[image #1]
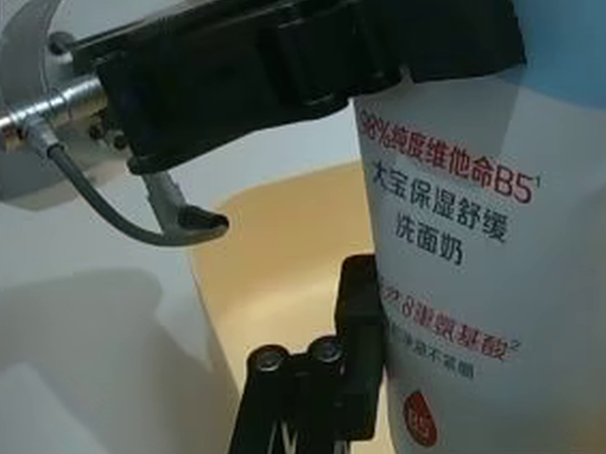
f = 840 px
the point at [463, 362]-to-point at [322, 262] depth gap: 38.2cm
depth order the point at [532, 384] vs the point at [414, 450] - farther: the point at [414, 450]
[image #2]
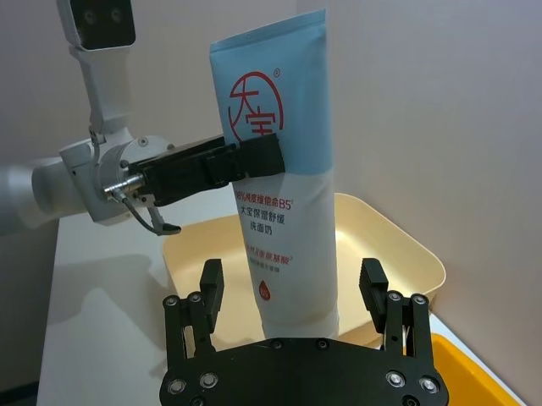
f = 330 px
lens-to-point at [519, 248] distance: 36.5cm
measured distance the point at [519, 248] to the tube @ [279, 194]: 34.7cm
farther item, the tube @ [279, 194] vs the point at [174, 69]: the point at [174, 69]
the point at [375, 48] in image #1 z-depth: 12.1cm
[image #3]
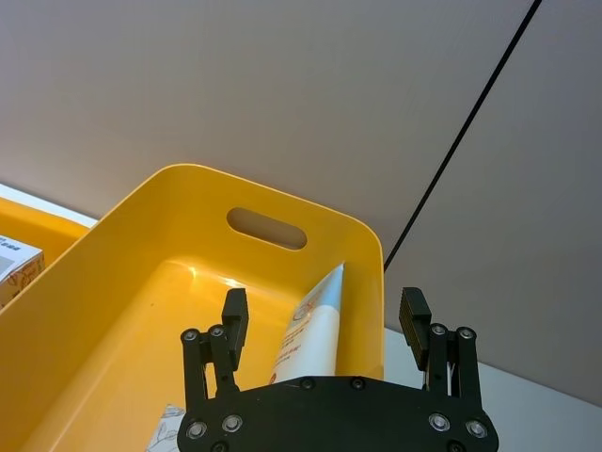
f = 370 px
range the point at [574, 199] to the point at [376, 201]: 14.9cm
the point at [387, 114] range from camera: 27.6cm
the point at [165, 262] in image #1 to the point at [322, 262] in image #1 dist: 10.0cm
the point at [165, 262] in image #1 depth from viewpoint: 55.4cm
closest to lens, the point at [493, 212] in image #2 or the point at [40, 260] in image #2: the point at [493, 212] in image #2
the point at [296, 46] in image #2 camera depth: 12.7cm
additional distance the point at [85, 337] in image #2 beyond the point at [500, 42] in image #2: 6.4cm
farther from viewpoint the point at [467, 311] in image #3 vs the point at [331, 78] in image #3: the point at [467, 311] in image #3
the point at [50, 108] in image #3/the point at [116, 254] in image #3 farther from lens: the point at [50, 108] in image #3
